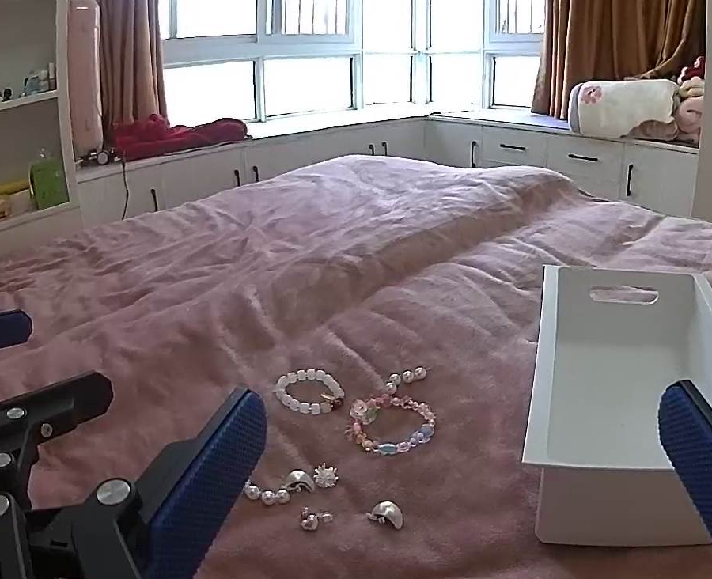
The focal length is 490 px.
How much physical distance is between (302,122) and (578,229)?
168.1 centimetres

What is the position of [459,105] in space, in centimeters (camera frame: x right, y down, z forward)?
(62.3, -115.8, 285.8)

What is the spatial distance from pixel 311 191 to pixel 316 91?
171.4cm

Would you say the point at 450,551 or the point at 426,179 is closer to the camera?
the point at 450,551

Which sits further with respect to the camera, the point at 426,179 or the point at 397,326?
the point at 426,179

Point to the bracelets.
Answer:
[393, 421]

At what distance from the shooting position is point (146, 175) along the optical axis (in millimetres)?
1576

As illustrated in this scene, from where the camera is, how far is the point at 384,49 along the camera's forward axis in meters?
2.838

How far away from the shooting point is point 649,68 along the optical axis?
5.961 feet

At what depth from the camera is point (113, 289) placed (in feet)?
2.538

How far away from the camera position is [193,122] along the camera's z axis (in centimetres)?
222.5

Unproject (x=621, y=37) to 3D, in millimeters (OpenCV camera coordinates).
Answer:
(1248, -1236, 1878)

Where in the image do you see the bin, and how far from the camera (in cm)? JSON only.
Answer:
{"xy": [623, 395], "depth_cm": 42.9}

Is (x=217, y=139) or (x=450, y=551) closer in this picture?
(x=450, y=551)

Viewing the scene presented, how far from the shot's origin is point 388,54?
285.7cm

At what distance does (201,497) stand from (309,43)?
9.117 feet

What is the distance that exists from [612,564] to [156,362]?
0.468m

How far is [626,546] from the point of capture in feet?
0.911

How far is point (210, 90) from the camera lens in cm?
223.9
